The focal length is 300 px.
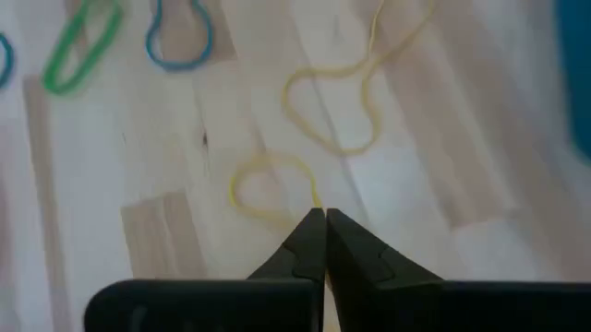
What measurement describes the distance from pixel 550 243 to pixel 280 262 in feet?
0.618

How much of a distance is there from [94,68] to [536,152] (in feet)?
0.941

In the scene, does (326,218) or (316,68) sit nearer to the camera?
(326,218)

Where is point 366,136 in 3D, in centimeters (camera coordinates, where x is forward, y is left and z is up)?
(18.6, -4.4, 1.9)

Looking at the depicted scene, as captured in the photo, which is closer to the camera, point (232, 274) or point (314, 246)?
point (314, 246)

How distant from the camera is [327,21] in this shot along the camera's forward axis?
0.206 meters

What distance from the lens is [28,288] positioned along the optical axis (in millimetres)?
160

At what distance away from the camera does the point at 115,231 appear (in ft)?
0.552

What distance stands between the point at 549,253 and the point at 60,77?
1.039ft

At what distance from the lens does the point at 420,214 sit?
0.176 meters

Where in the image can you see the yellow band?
(315, 197)

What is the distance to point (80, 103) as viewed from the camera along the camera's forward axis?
0.186 metres

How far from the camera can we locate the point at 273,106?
18.9 centimetres

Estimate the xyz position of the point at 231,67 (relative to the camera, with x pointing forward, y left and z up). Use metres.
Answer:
(0.195, 0.042, 0.065)

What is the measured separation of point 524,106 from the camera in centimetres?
19.4

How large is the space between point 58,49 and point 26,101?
0.040 m

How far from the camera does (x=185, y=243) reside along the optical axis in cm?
16.8

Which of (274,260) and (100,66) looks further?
(100,66)
